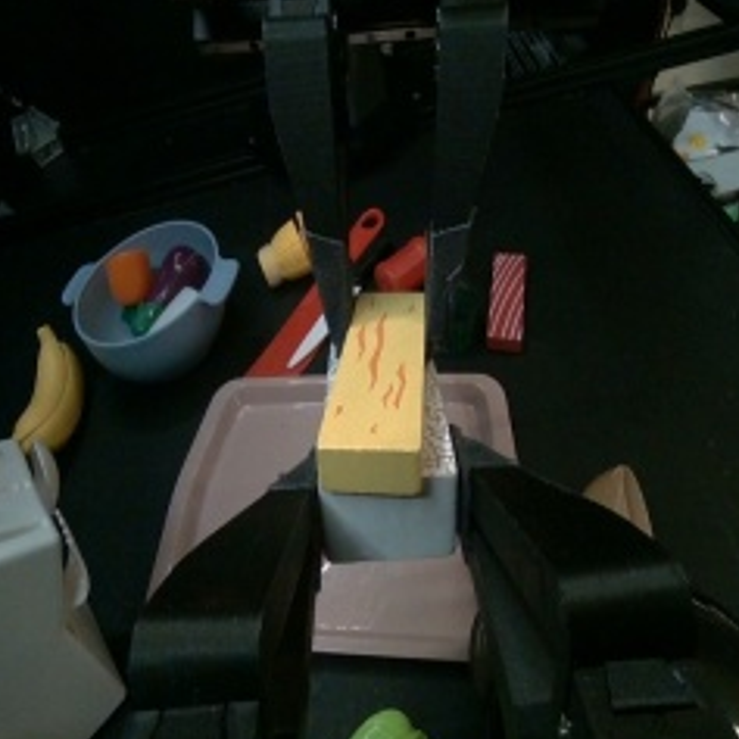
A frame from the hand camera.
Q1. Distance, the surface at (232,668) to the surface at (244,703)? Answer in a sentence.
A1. The segment joining the surface at (232,668) and the surface at (244,703) has a length of 0.004 meters.

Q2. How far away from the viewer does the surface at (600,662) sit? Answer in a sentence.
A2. The depth of the surface at (600,662) is 0.070 meters.

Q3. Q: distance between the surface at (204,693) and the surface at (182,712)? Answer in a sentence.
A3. As the crow flies, the surface at (204,693) to the surface at (182,712) is 0.004 meters.

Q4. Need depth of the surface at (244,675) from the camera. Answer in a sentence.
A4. The distance between the lens and the surface at (244,675) is 0.068 meters.

